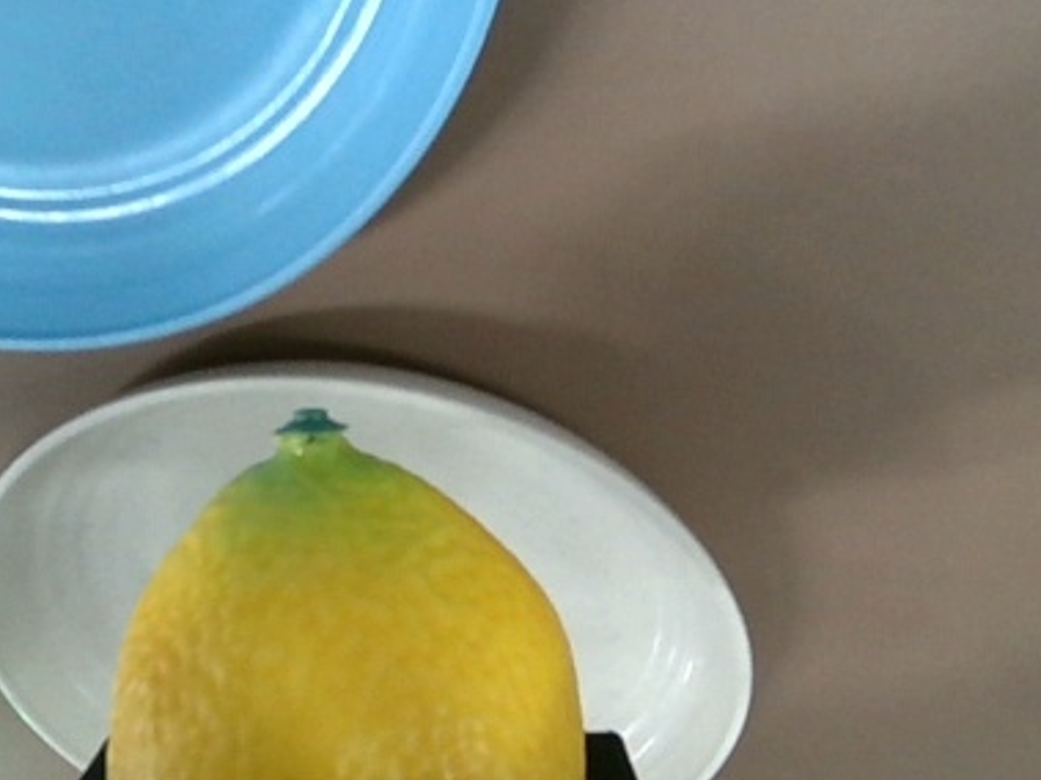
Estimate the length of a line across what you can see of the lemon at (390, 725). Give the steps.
Real size ≈ 5.4 cm
Edge pixels: (111, 725), (580, 725)
Size in the image = 580 − 111 = 469 px
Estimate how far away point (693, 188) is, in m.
0.20
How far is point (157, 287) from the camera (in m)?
0.20
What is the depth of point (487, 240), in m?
0.21
